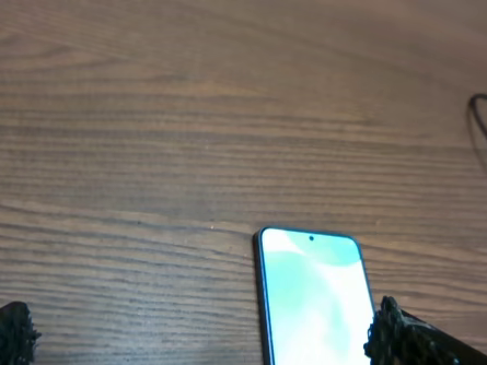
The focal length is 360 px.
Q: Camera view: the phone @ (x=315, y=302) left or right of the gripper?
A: right
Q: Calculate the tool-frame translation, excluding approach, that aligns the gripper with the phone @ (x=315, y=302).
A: 6.4 centimetres to the right / 7.5 centimetres down
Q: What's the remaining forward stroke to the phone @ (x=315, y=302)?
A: 9.0 centimetres
